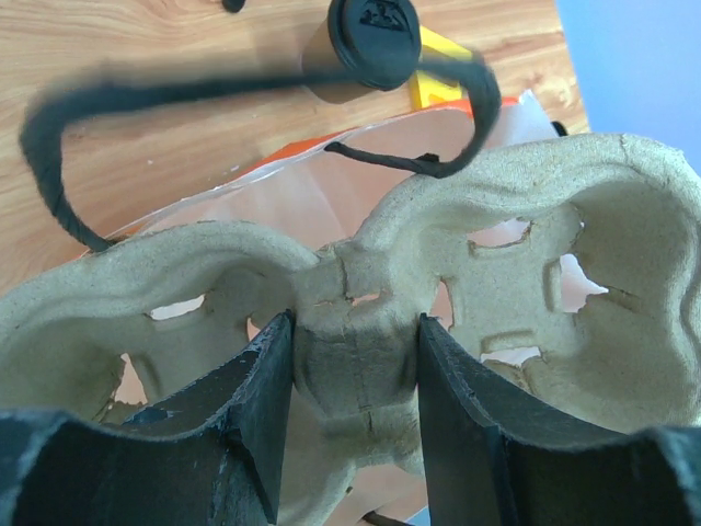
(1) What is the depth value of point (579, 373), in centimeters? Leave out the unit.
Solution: 15.7
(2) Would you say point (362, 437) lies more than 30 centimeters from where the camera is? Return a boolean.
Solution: False
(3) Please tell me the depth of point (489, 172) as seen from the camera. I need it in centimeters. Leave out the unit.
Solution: 12.3
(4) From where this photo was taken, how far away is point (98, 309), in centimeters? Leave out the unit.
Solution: 13.1
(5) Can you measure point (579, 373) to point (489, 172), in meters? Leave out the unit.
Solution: 0.081
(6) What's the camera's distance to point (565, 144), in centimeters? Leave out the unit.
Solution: 12.3
